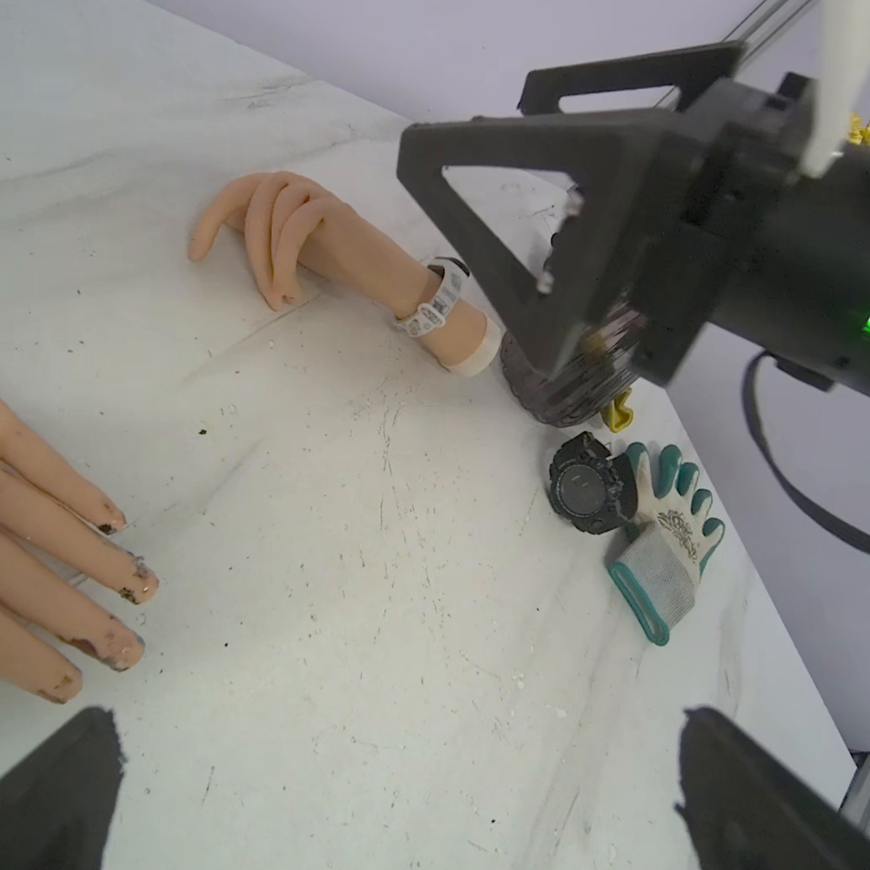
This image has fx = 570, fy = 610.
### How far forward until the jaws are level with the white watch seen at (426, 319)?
30.2 centimetres

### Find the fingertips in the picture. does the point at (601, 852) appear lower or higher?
lower

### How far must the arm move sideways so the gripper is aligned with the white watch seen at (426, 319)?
right by 1.5 centimetres

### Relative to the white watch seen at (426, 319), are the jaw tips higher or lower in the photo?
lower

